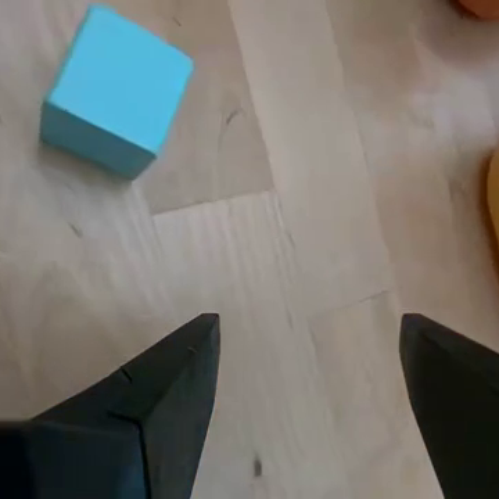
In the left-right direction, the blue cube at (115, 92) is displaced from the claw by 2in left.
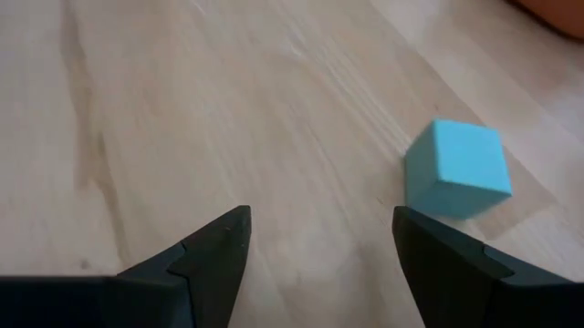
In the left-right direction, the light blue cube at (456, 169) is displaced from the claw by 2in right.
